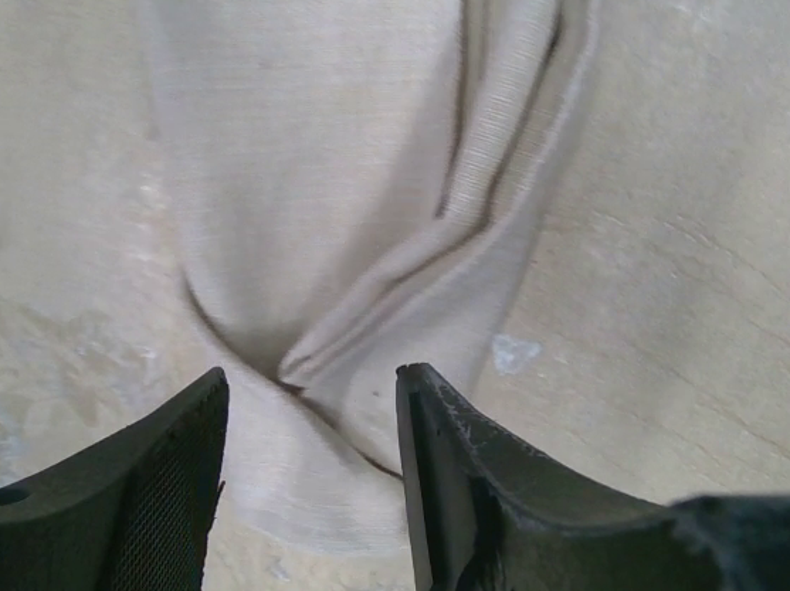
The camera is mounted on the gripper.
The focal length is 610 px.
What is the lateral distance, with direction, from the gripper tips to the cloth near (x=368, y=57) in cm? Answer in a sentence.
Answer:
Measured sideways from the fingers, the position of the cloth is 1.2 cm to the right.
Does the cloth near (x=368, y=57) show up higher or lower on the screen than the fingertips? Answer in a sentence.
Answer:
In the photo, the cloth near (x=368, y=57) appears higher than the fingertips.
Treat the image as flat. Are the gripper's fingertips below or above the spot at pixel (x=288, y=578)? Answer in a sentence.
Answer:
The gripper's fingertips appear above the spot at pixel (x=288, y=578) in the image.
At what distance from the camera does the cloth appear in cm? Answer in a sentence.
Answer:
The cloth lies at roughly 19.2 cm from the camera.
